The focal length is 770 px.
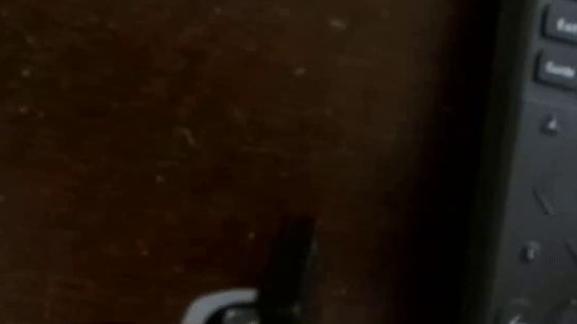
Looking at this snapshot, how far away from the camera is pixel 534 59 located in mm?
146

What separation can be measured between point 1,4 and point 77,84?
19 mm

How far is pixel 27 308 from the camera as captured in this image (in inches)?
5.93

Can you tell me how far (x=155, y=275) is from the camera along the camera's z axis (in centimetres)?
15.5

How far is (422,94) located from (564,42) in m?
0.032

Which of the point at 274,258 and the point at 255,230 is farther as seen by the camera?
the point at 255,230

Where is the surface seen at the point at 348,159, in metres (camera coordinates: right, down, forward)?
(0.013, -0.001, 0.161)

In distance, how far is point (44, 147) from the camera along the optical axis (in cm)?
14.8

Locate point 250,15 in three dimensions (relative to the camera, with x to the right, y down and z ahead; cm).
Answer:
(-0.7, -2.9, 15.4)

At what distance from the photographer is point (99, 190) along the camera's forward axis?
0.496 ft

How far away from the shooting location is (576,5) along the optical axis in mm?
147

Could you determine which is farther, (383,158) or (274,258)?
(383,158)

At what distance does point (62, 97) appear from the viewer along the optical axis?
0.485ft

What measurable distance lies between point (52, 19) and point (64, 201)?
0.034 meters

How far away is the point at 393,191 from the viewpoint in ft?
0.539

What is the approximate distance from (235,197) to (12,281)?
0.143 feet

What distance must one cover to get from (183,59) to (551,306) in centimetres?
8.7

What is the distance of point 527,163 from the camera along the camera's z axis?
0.478ft

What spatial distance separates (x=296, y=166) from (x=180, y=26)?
3.6cm

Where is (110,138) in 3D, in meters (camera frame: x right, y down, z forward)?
(-0.033, -0.005, 0.151)
